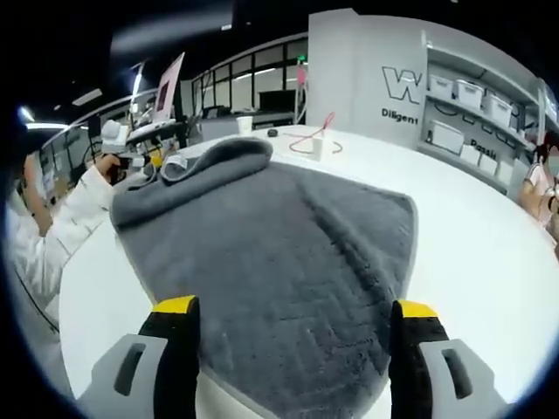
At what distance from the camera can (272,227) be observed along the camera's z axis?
0.215m

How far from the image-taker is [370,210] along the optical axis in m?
0.241

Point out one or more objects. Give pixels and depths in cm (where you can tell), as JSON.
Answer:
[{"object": "grey towel", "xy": [288, 262], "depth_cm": 17.1}, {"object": "white table", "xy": [472, 218]}]

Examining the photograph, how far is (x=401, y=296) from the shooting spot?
131 mm

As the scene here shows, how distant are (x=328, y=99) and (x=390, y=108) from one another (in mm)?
870

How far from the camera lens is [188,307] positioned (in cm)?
8.5

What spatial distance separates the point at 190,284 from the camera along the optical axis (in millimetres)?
144

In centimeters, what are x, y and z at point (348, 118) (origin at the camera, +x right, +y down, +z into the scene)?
(84.0, -135.7, 218.9)

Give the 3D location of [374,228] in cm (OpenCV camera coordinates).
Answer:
(10.7, 1.4, 21.1)

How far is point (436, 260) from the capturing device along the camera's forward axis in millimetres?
163

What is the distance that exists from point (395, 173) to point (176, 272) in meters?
0.478

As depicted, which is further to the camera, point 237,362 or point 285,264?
point 285,264

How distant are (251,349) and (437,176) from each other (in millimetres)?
613

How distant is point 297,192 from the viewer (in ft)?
0.936

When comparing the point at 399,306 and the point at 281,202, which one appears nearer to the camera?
the point at 399,306

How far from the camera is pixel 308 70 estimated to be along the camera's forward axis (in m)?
2.060

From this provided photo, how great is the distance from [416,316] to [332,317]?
0.224 ft
